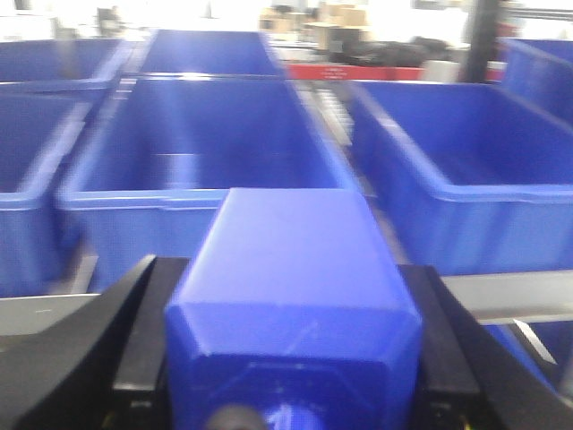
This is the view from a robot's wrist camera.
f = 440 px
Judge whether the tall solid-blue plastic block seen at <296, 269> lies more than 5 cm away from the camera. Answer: yes
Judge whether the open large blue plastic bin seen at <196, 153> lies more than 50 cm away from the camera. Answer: yes
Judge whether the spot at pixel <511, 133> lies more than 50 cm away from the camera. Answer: yes
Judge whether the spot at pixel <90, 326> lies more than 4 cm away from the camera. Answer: yes
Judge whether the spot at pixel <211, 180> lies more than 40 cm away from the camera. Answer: yes
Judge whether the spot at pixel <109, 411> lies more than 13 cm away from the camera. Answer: no
